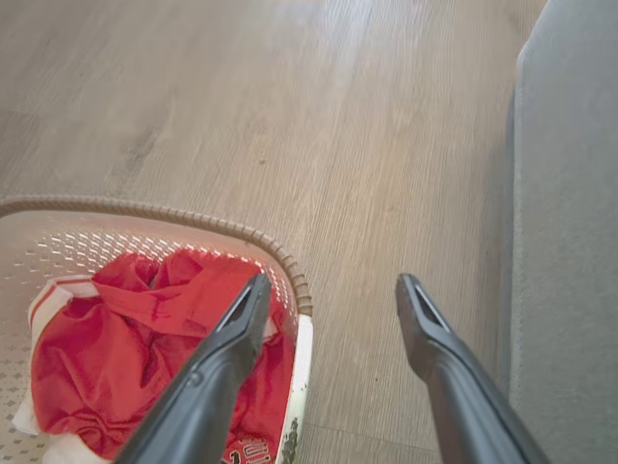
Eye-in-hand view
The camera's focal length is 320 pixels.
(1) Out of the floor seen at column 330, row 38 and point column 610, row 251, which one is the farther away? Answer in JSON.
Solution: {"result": "floor seen at column 330, row 38"}
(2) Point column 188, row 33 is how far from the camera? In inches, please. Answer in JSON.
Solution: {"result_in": 22.5}
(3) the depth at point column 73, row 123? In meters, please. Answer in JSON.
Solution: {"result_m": 0.506}
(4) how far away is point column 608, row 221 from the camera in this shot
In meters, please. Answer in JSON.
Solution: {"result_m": 0.167}
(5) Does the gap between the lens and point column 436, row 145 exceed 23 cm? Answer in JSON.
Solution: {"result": true}
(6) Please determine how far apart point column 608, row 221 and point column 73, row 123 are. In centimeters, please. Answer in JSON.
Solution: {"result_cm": 65.1}
